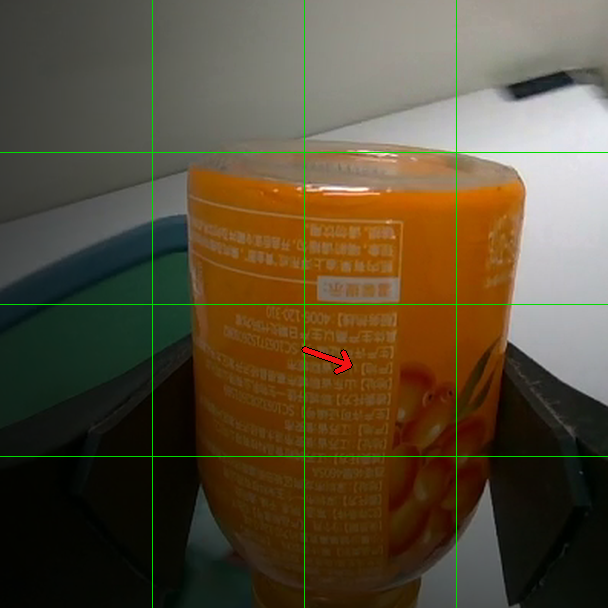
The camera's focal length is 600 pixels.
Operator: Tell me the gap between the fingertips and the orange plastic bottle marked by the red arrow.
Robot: 5.2 centimetres.
